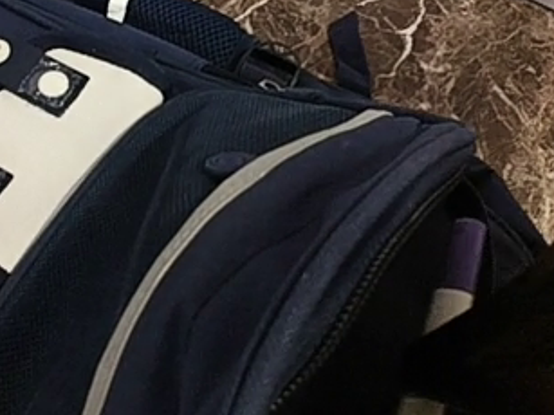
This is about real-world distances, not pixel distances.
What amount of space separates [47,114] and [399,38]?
0.29 m

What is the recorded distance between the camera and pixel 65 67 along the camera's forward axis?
270 mm

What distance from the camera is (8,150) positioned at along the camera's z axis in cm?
23.8

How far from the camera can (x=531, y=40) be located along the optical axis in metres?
0.47

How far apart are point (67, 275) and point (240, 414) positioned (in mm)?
130

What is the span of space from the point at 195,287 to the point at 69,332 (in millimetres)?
92

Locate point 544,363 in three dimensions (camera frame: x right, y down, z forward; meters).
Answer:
(0.069, 0.040, 0.146)

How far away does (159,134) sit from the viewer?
0.23 m

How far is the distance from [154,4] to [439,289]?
0.736 feet

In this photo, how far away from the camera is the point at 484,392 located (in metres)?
0.15

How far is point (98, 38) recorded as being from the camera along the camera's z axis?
28.5 cm

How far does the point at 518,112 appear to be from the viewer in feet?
1.39

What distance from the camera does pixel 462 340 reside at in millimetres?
165

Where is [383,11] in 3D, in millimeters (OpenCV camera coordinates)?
(88, -155, 476)

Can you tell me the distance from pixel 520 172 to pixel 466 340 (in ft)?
0.84

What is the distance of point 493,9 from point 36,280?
0.44m

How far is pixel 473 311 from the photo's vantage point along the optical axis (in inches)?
6.62

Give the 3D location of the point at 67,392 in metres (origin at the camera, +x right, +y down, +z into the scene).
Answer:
(-0.066, 0.061, 0.187)
